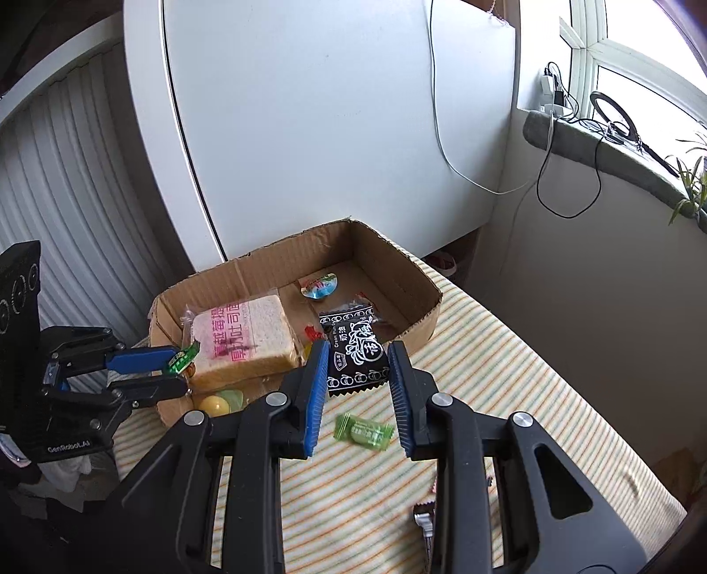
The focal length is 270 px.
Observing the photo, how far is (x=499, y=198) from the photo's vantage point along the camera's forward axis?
59.0 centimetres

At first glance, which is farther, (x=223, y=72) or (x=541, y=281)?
(x=541, y=281)

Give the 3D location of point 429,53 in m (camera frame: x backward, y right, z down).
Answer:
(-0.284, 0.109, -0.330)

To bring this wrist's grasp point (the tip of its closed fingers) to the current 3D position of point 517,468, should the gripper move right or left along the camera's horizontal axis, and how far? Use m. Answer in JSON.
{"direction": "right", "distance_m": 0.041}

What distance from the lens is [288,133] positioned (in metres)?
0.270

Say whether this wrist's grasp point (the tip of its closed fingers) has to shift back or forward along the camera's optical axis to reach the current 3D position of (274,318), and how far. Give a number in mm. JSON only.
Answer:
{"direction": "forward", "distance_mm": 121}

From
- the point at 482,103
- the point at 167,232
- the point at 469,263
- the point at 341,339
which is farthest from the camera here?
the point at 469,263

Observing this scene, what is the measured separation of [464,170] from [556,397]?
0.436 meters

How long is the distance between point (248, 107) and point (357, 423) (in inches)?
12.56

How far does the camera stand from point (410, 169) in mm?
405

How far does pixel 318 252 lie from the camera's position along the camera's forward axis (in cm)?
33.2

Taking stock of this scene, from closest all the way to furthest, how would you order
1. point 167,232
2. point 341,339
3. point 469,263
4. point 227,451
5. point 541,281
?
point 227,451 → point 341,339 → point 167,232 → point 541,281 → point 469,263

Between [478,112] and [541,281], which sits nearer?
[478,112]

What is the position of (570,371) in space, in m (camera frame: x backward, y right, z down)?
(-0.532, 0.580, 0.249)

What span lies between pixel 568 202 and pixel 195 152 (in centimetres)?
65.0

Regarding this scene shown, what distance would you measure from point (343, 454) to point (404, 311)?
6.24 inches

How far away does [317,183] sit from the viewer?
0.330 meters

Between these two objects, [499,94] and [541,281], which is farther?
[541,281]

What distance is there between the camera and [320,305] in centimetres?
30.2

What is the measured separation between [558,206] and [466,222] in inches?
8.93

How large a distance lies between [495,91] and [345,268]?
465mm

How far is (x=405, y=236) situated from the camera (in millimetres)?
494

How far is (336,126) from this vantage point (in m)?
0.296

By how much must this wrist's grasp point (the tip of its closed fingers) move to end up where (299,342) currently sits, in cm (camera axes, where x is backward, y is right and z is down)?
(-12.8, -5.5, 2.5)

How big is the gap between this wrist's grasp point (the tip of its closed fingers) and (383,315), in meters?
0.161

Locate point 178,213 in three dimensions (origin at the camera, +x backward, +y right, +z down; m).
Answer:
(-0.239, -0.187, -0.070)

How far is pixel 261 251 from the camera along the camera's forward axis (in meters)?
0.293
